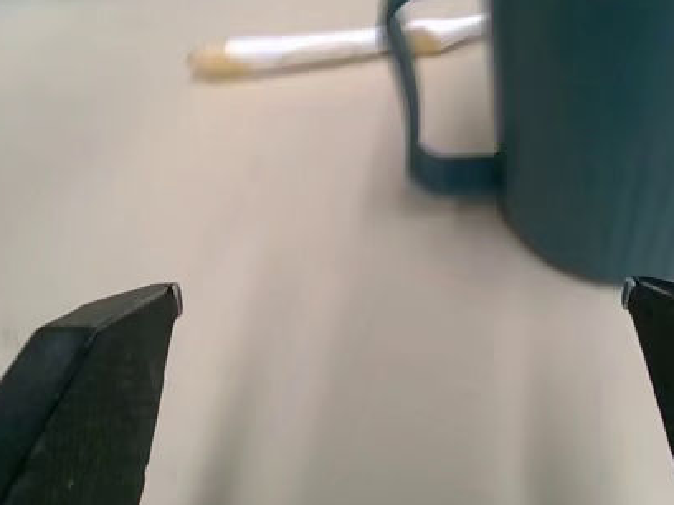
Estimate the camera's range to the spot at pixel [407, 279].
Approximately 0.205 m.
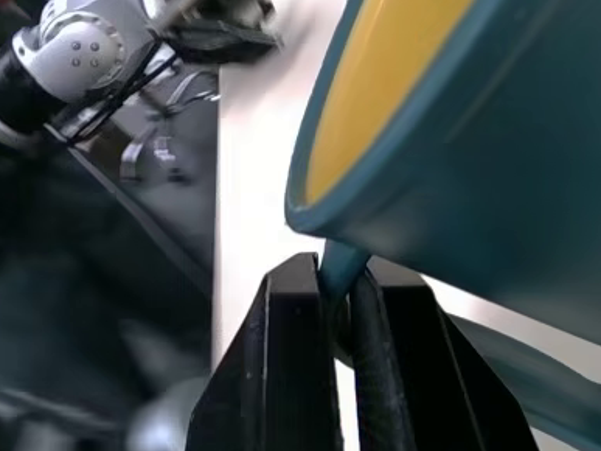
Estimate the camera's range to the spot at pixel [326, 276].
Approximately 0.084 m.
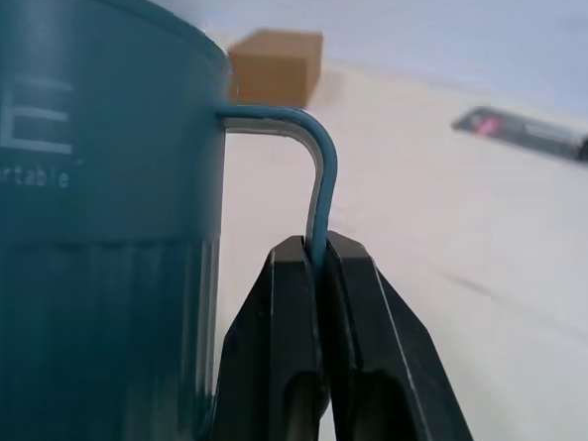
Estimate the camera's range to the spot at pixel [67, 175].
Approximately 0.062 m.
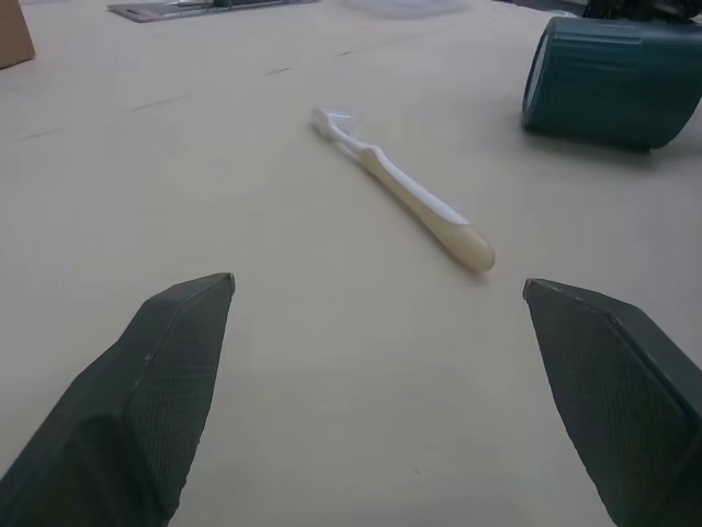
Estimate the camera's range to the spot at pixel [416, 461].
Approximately 0.112 m.
